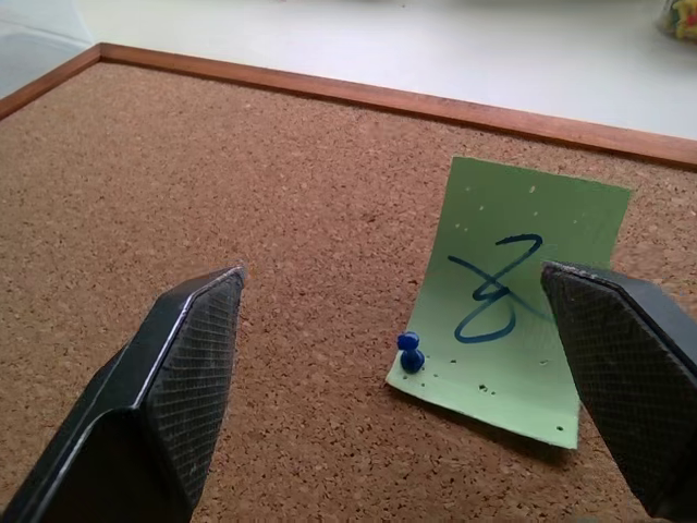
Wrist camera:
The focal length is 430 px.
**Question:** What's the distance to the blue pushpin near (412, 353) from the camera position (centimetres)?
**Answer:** 12.6

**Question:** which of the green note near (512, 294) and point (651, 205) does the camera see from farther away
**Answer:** point (651, 205)

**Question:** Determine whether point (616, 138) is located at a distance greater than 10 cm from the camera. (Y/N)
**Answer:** Y.

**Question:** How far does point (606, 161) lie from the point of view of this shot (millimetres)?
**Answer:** 181

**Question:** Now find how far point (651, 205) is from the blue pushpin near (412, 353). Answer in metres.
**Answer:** 0.116

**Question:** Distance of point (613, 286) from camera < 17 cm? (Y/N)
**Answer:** Y.

